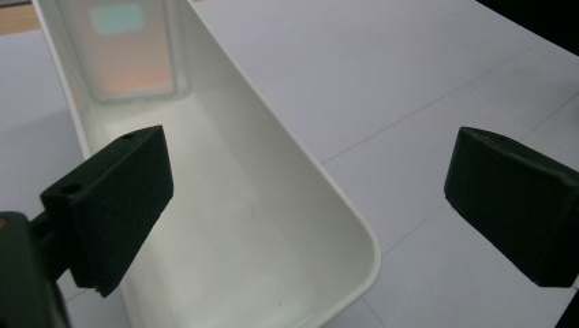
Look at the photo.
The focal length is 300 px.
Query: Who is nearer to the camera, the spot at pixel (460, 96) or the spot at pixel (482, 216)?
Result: spot at pixel (482, 216)
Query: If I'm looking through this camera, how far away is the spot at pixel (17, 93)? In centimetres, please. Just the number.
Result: 26.4
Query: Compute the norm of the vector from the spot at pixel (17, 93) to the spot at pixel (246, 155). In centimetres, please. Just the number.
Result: 22.0
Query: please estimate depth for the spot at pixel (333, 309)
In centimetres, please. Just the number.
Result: 11.0
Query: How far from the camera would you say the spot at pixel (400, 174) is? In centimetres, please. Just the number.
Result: 27.9
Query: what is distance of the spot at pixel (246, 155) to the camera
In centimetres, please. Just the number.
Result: 23.5
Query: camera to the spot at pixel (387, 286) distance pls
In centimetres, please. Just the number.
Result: 21.5
